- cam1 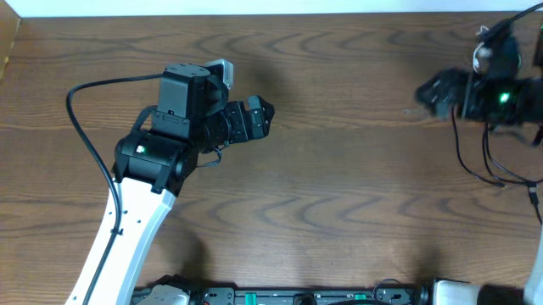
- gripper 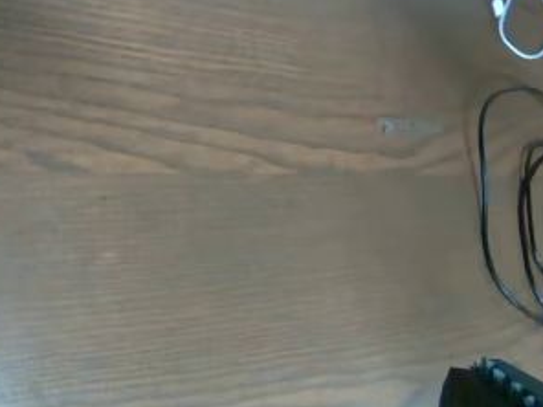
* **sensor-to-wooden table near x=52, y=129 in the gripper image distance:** 354 mm
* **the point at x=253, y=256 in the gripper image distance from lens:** 435 mm
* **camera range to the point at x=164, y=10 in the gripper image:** 417 mm
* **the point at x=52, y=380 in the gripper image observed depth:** 335 mm
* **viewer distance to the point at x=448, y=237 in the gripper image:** 571 mm
